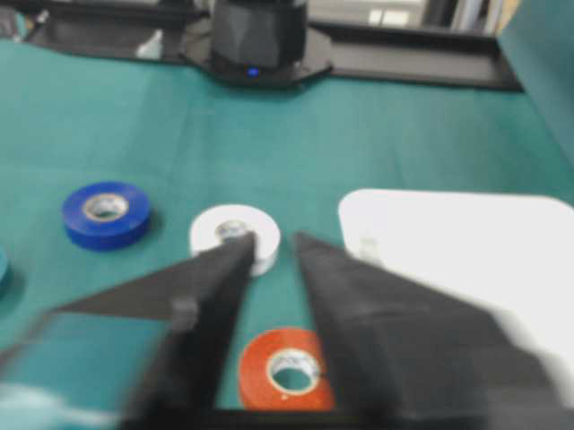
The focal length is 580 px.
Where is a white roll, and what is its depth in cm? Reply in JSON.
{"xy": [224, 223], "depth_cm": 50.4}
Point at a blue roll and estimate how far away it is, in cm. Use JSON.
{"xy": [106, 214], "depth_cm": 52.1}
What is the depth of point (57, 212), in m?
0.524
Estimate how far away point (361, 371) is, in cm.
7.8
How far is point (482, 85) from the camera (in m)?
0.801
